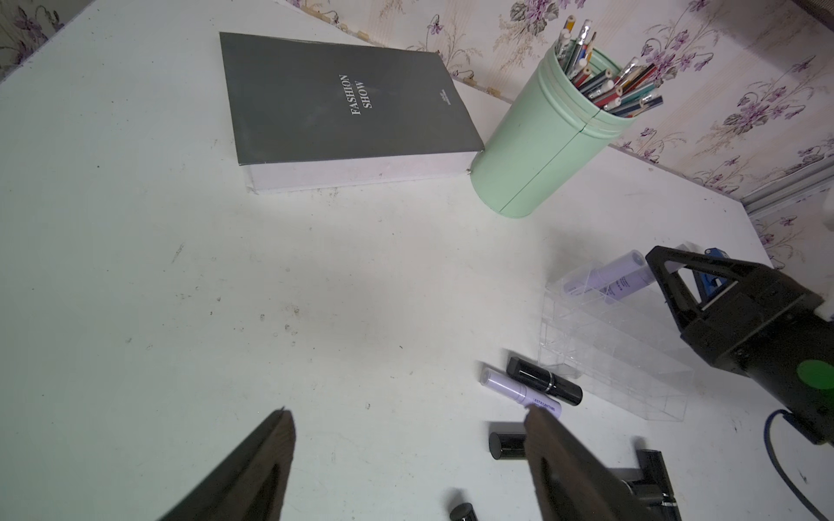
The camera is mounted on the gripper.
Which is safer from a crop that removes the bottom part of the photo, the grey book or the lilac tube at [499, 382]?
Answer:
The grey book
A hand sweeping in sideways from the left side of the frame would come level with which one first, the lilac tube or the grey book?
Answer:
The grey book
To push the grey book closer to the lilac tube, which way in the camera image should the gripper shove it, left or right?
Answer:
Right
Turn the image a quarter turn counterclockwise. Which of the grey book or the lilac tube would then be further left?
Answer:
The grey book
If the organizer at [554, 129] were shoved to the right across the picture, would it head toward the edge or the middle?
Answer:
The edge
